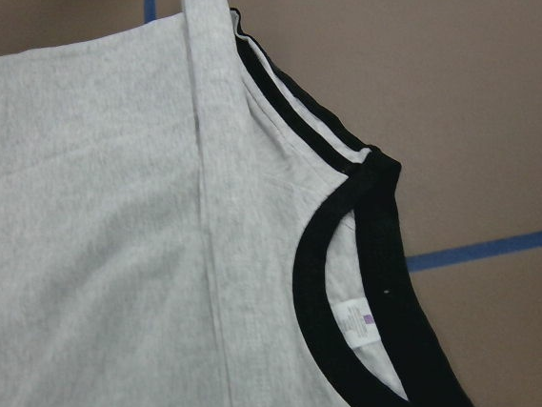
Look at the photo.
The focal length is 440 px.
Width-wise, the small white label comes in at 1.9 centimeters.
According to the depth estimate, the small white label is 24.9 centimeters from the camera.
